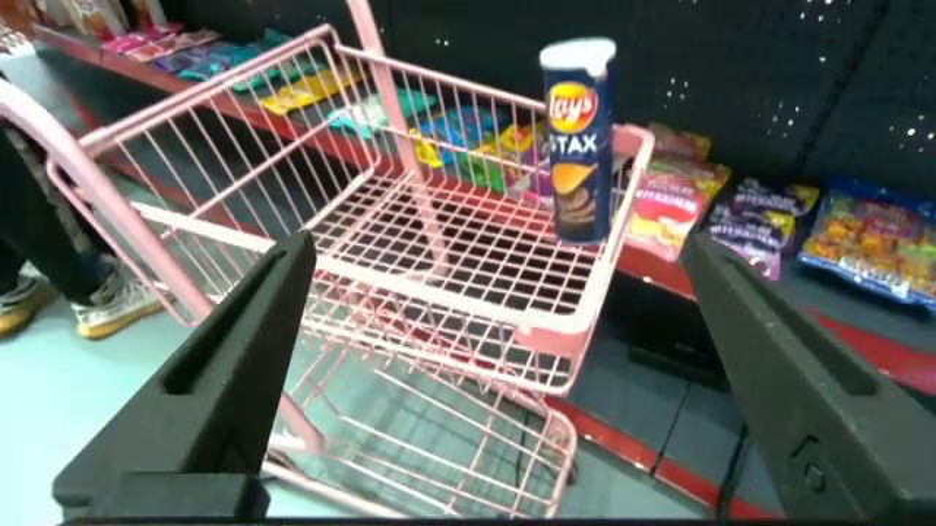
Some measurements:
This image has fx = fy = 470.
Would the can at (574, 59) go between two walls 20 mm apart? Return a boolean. False
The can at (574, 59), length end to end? 207 mm.
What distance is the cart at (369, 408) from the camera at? 1039 mm.
